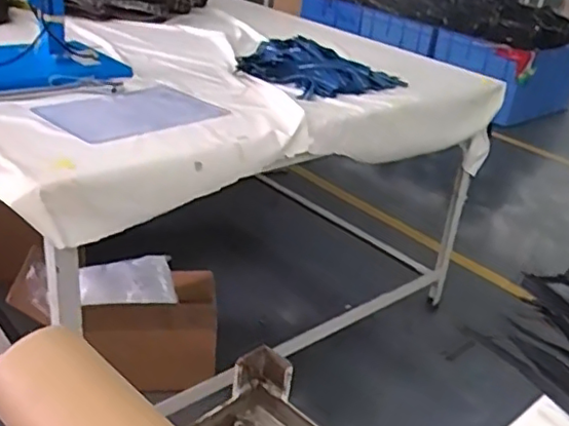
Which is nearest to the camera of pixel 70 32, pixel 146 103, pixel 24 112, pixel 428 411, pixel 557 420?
pixel 557 420

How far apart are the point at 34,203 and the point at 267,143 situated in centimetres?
43.9

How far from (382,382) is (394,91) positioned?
34.63 inches

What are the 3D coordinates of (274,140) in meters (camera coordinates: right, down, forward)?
(-0.018, -0.138, 1.183)

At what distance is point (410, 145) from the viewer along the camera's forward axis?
162.1 cm

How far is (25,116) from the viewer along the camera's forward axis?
3.862 ft

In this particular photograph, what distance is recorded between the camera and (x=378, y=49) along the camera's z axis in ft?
6.198

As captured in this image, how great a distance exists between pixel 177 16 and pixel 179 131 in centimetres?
116.5

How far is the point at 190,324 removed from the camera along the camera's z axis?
155.5 cm

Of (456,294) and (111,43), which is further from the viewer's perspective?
(456,294)

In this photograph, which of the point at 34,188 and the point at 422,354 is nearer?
the point at 34,188

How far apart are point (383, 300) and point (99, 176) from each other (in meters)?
1.229

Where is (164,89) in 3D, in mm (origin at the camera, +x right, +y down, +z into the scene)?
(-274, -282, 1428)

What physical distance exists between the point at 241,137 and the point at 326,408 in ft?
3.069

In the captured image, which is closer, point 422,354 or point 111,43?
point 111,43

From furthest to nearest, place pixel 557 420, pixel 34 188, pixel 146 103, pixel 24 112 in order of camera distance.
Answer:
pixel 146 103 → pixel 24 112 → pixel 34 188 → pixel 557 420

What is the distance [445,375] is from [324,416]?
51.1cm

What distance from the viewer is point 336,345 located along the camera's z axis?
177.6 cm

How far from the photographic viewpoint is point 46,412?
340 millimetres

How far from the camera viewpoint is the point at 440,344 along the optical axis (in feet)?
6.766

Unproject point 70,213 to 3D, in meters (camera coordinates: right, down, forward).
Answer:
(-0.327, 0.000, 0.950)

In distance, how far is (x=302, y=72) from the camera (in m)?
1.528

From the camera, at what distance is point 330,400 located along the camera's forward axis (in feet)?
5.771
